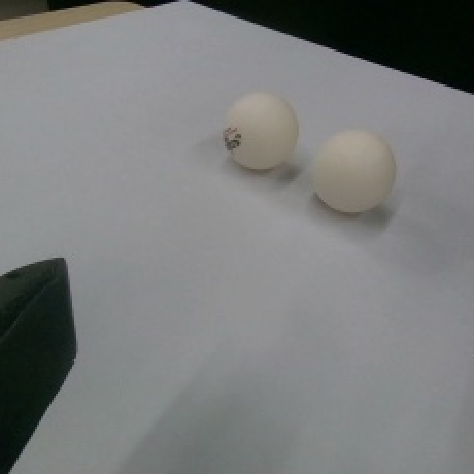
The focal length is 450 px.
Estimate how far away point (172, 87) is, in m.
0.313
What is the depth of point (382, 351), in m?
0.165
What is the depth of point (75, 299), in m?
0.169
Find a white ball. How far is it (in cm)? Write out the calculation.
Position in the image: (260, 128)
Edges: (261, 93), (261, 167)
Size in the image = 167 - 93 = 74 px
Actual size ≈ 3.7 cm
Distance = focal length · actual size / size in the image = 450 · 3.7 / 74 = 22.5 cm
